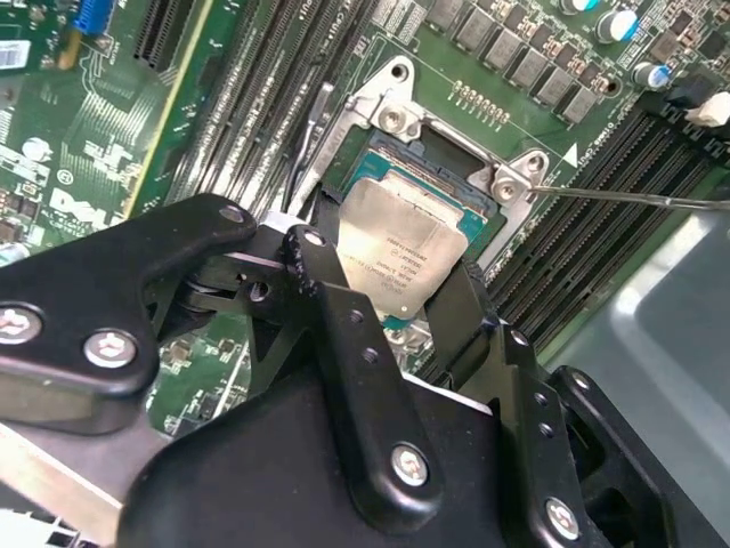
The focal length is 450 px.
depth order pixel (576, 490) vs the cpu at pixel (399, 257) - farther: the cpu at pixel (399, 257)
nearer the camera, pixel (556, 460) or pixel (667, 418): pixel (556, 460)
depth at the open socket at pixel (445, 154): 155 millimetres
